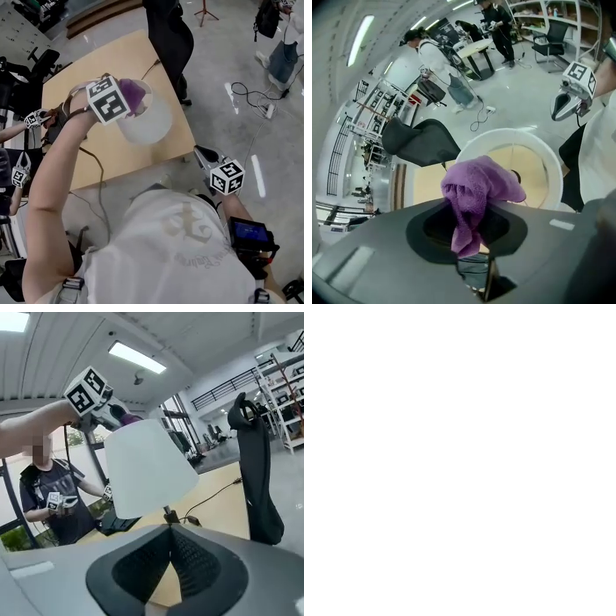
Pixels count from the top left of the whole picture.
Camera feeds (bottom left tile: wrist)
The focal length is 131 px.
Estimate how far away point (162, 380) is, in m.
3.191
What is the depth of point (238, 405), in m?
0.512
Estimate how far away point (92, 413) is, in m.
0.272
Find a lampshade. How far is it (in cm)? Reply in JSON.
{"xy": [144, 467], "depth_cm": 22.6}
